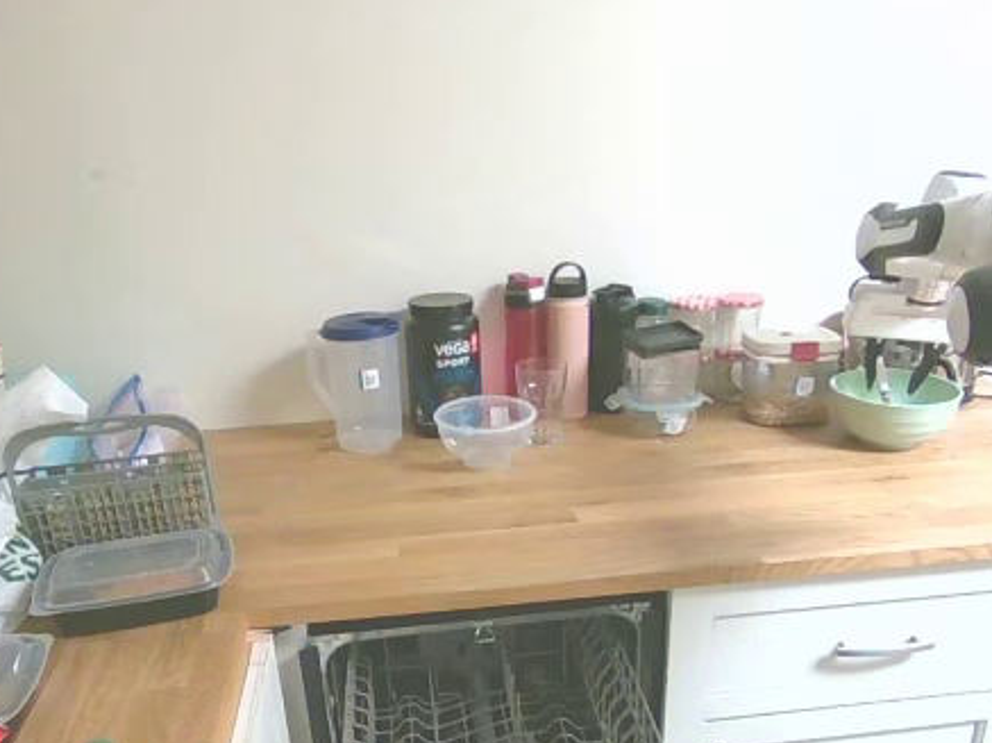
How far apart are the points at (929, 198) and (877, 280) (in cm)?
13.5
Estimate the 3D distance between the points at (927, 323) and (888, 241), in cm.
25.9
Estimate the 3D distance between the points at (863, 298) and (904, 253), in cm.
24.0
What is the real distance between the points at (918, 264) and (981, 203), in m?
0.201
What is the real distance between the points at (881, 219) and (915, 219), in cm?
10.1
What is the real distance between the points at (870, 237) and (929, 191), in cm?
13.7
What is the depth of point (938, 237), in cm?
104.5
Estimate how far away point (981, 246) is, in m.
0.997
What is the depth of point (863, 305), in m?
1.359
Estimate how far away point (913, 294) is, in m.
1.318
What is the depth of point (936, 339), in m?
1.369
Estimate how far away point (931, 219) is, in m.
1.058
